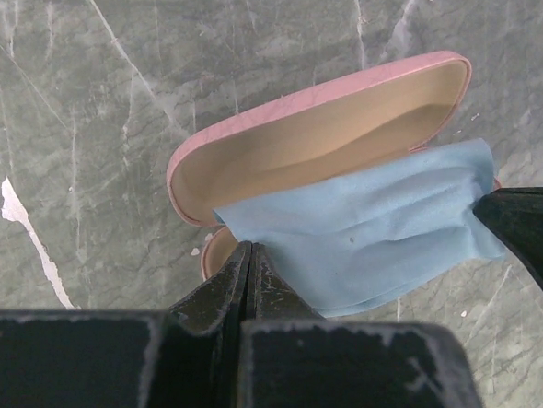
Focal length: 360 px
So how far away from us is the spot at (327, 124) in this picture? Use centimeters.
Close to 18.2 cm.
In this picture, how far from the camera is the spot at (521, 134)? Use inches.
That's 9.5 in.
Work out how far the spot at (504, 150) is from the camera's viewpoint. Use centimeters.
23.8 cm from the camera.
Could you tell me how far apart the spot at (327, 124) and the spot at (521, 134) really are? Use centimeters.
About 15.1 cm.
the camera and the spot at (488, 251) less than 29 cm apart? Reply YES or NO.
YES.
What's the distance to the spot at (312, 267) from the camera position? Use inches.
Depth: 6.2 in.
